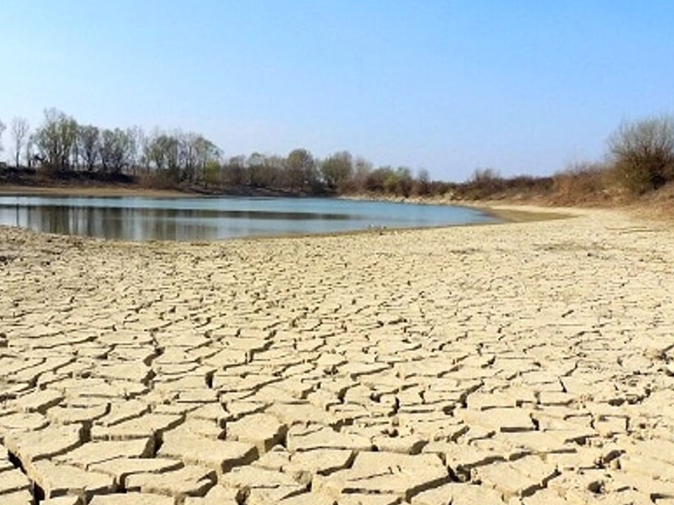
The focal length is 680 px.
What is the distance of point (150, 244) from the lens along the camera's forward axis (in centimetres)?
1400

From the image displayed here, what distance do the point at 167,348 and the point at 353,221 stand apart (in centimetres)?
2542

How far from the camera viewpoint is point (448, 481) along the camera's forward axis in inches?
103

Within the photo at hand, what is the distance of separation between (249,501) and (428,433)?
1001 millimetres

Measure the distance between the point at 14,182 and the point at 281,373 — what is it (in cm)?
6614

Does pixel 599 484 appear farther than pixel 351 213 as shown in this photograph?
No

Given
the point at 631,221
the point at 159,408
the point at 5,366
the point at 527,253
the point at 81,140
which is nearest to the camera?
the point at 159,408

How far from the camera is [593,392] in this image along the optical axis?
3782 mm

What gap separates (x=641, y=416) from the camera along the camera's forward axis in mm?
3400

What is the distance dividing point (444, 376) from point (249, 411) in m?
1.28

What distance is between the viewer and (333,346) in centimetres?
470

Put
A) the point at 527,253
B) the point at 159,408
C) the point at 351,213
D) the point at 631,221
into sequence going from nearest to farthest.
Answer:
1. the point at 159,408
2. the point at 527,253
3. the point at 631,221
4. the point at 351,213

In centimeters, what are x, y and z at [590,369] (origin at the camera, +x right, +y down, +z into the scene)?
(156, 72, 427)

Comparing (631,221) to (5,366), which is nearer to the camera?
(5,366)

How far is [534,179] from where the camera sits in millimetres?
58764

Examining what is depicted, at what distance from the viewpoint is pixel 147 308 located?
5.95 m

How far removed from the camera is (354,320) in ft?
18.6

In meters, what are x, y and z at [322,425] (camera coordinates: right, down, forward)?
(-0.07, 0.80, 3.14)

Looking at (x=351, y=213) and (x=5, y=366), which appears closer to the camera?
(x=5, y=366)

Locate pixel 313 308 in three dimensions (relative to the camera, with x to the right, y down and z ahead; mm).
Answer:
(-219, 518, 6214)

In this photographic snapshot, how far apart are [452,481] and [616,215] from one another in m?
28.6

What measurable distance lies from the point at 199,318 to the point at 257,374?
1766 millimetres

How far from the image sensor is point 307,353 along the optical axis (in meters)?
4.48
